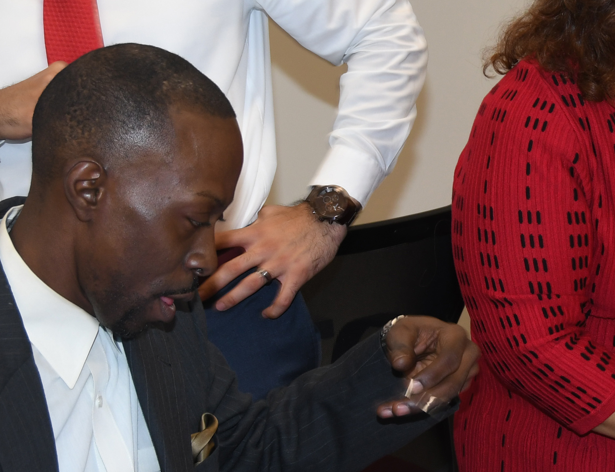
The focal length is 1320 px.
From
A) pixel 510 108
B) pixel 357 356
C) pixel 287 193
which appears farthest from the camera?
pixel 287 193

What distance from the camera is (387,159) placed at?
2377 millimetres

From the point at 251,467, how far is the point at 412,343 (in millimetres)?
297

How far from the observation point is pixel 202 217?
4.74 feet

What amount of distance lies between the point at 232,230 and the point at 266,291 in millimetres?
120

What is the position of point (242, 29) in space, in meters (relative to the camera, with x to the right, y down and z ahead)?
(-0.11, -0.36, 2.34)

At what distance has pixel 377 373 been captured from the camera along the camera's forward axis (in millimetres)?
1677

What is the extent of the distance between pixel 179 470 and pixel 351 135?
87cm

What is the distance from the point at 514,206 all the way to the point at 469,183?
0.36 feet

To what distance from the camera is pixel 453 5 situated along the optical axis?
179 inches

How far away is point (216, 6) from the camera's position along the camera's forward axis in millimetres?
2281

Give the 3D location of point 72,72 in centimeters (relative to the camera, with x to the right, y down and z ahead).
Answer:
(-26, -18, 150)

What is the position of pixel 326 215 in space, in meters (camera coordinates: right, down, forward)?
(0.03, -0.03, 2.17)

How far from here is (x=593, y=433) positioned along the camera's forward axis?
200cm

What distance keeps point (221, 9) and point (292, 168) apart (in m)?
2.00

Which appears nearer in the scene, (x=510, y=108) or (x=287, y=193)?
(x=510, y=108)

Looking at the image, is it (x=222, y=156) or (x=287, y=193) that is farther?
(x=287, y=193)

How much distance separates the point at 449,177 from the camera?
4.59m

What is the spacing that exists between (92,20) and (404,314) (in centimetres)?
70

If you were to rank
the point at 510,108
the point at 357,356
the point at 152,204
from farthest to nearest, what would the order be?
1. the point at 510,108
2. the point at 357,356
3. the point at 152,204

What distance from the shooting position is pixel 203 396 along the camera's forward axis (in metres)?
1.76

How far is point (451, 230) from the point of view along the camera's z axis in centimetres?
220

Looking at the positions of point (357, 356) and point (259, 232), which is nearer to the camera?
point (357, 356)
